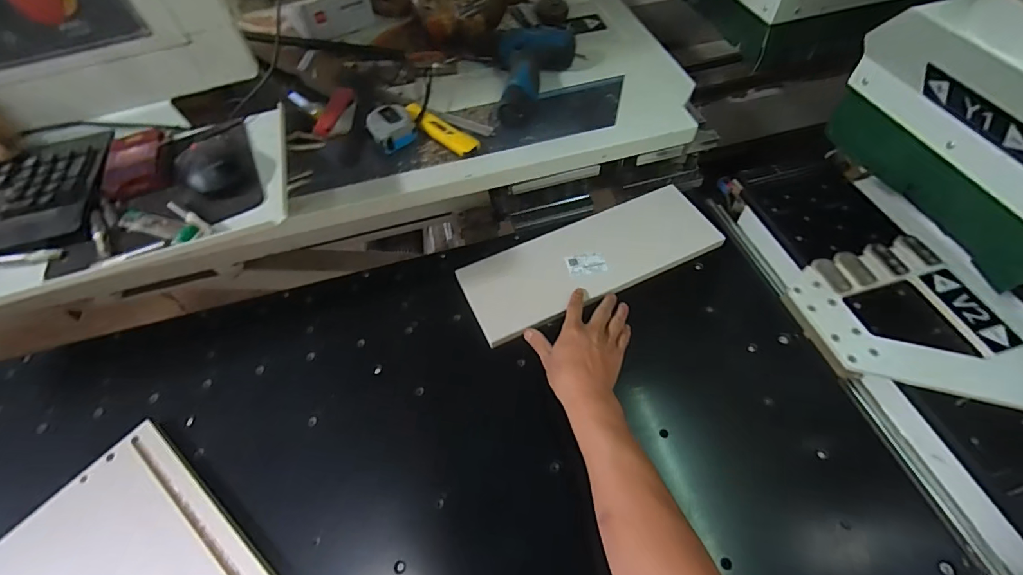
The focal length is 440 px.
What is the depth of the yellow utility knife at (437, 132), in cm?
66.4
